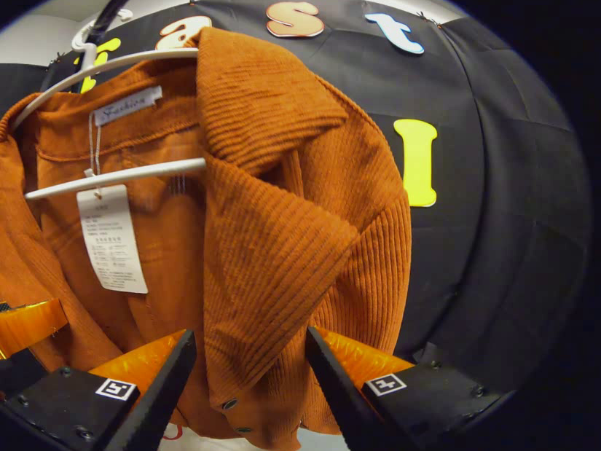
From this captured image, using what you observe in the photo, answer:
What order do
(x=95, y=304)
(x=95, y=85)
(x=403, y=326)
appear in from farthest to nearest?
(x=403, y=326) → (x=95, y=85) → (x=95, y=304)

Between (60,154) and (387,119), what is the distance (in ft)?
2.499

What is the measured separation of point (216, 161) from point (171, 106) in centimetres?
7.3

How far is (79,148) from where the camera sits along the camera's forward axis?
0.105 meters

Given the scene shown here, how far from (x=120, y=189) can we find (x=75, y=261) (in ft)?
0.317

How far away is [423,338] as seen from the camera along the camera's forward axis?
0.923 meters

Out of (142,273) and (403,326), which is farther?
(403,326)

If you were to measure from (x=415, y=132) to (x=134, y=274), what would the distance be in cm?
79.2

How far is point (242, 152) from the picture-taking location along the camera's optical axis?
96mm

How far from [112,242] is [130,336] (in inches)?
4.75

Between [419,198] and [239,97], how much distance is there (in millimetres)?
705

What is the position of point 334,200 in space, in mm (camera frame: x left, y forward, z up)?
(-19, 124, 15)

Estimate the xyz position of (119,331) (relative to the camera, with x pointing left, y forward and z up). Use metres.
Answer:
(0.169, 0.151, -0.122)

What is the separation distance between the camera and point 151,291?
143mm

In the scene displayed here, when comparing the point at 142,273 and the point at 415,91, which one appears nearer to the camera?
the point at 142,273

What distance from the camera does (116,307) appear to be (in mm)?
147

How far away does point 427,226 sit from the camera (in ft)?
2.276

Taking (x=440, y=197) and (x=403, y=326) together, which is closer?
(x=440, y=197)

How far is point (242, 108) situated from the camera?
0.094m

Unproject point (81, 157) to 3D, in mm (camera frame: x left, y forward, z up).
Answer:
(160, 108, 62)

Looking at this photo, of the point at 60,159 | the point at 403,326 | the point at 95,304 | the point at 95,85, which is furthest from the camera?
the point at 403,326

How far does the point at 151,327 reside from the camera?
0.151m

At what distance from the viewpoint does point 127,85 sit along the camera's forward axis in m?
0.100
